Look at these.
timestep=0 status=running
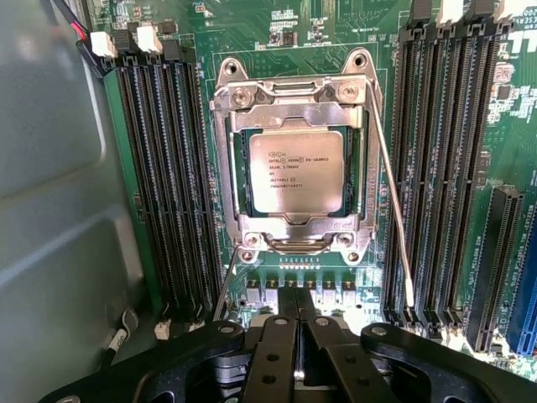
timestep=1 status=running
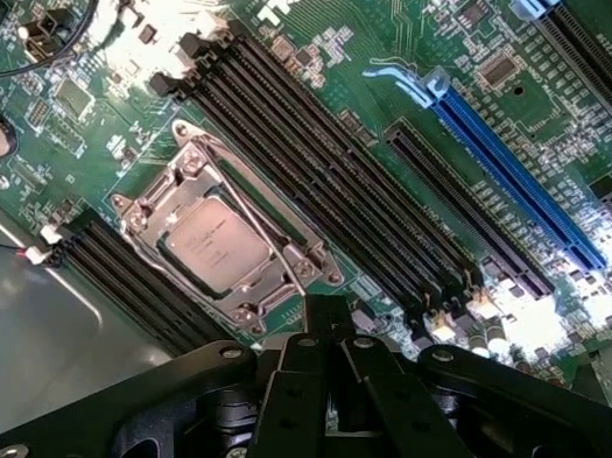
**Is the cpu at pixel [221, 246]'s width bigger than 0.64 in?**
Yes.

